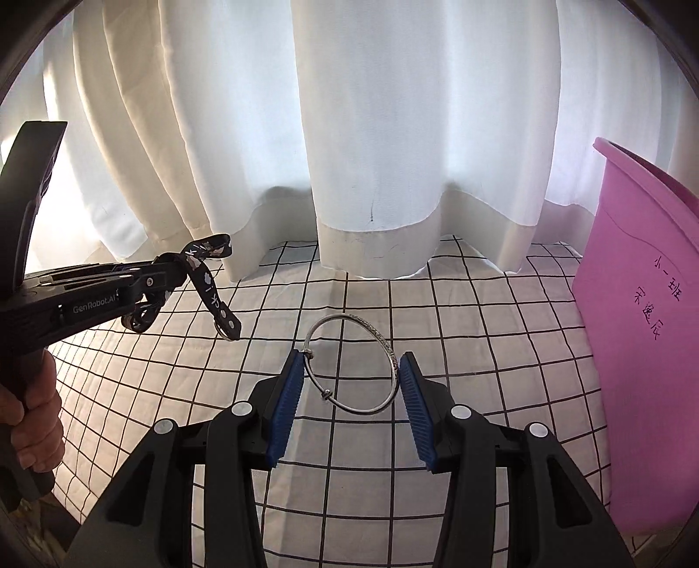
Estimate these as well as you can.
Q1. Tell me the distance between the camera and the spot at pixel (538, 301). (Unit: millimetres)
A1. 248

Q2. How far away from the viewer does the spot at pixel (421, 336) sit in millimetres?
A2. 241

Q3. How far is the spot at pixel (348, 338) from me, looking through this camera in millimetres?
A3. 249

